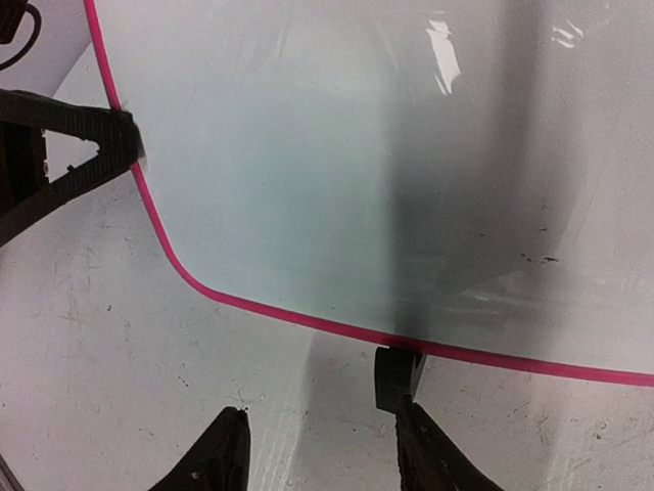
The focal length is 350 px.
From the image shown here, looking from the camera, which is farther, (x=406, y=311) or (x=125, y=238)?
(x=125, y=238)

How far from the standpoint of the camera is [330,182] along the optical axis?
97 mm

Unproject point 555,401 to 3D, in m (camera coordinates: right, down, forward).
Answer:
(0.096, 0.063, 0.112)

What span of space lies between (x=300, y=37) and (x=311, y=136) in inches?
1.05

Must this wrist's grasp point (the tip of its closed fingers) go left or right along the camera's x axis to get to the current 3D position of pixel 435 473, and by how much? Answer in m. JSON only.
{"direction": "right", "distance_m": 0.022}

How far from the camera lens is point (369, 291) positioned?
11.5 cm

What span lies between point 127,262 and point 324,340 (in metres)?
0.153

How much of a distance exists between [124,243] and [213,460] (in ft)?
0.675

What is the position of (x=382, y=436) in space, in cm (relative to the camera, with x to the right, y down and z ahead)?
(2.7, 7.9, 13.2)

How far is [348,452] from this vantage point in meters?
0.133

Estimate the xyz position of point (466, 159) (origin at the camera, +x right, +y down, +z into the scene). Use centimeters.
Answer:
(3.5, -2.1, 7.8)

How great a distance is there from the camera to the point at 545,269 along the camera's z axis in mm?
83

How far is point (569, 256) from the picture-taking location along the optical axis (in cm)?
7.8

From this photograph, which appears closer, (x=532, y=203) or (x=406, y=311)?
(x=532, y=203)

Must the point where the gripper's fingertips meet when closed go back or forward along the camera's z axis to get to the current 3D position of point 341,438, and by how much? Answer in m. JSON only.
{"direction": "forward", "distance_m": 0.043}

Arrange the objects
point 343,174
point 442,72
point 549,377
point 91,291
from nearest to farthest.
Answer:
point 442,72, point 343,174, point 549,377, point 91,291

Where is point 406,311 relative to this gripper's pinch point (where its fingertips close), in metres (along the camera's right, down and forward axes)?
(0.027, -0.030, 0.019)

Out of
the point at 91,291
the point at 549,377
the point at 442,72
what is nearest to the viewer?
the point at 442,72

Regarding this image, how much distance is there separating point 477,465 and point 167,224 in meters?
0.163

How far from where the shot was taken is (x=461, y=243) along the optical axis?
90 mm

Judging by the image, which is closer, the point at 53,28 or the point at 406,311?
the point at 406,311

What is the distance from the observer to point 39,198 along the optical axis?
10.1cm

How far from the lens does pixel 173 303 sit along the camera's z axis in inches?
7.59

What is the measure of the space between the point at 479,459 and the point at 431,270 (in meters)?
0.087

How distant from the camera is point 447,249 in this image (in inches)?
3.68

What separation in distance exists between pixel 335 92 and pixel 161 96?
0.200 ft

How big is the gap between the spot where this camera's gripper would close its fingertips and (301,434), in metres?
0.060
